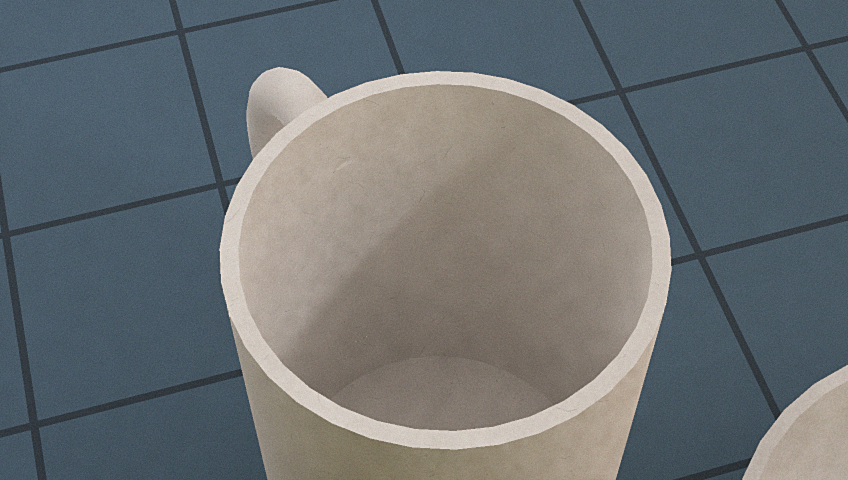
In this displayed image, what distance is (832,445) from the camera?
29.6cm

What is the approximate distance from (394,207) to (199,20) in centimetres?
14.3

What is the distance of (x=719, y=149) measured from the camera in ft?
1.186

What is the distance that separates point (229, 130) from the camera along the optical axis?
1.198ft

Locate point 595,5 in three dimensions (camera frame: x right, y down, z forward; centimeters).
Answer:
(4.9, -6.7, 39.0)

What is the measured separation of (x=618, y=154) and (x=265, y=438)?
0.079 m

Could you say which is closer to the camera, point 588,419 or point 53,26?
point 588,419

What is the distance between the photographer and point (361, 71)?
37.7 centimetres

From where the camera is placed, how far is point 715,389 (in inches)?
12.68

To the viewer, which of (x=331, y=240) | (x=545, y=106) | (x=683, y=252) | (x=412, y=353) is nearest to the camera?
(x=545, y=106)

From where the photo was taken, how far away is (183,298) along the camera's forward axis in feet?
1.102

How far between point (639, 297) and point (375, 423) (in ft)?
0.184

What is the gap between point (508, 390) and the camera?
31.7 cm

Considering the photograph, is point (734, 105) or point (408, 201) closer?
point (408, 201)

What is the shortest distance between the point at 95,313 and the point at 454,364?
0.089 meters

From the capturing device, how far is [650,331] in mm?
212

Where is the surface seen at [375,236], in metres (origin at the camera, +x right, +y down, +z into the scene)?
(-0.010, -0.001, 0.275)
